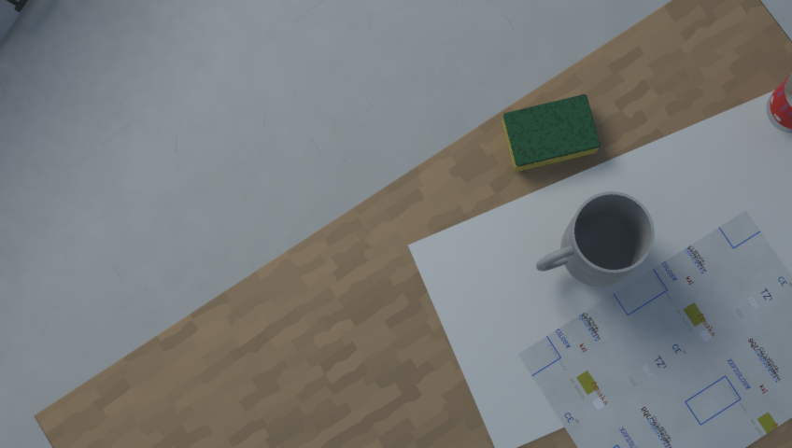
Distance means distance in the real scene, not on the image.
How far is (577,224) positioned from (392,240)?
0.204 m

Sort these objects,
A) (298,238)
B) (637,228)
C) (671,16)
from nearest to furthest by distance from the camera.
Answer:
(637,228) → (671,16) → (298,238)

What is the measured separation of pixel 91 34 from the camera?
2057 mm

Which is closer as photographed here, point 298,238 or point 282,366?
point 282,366

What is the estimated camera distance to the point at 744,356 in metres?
1.254

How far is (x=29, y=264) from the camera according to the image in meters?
1.987

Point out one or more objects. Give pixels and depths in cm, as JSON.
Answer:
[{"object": "mug", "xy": [603, 240], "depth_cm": 127.8}]

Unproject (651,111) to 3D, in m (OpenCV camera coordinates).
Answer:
(0.286, -0.126, 1.308)

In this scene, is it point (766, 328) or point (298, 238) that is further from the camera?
point (298, 238)

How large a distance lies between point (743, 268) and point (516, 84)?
0.813m

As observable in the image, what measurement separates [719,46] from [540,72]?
0.707 meters

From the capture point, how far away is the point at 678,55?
1.319m

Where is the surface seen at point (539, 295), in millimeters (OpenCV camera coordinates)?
(156, 78, 1274)

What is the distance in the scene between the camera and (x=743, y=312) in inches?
49.71

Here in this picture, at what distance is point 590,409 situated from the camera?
1.250 m

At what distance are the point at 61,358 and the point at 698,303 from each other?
1133mm

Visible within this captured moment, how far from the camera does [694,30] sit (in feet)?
4.341

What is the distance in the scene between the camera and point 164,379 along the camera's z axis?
127.5 cm
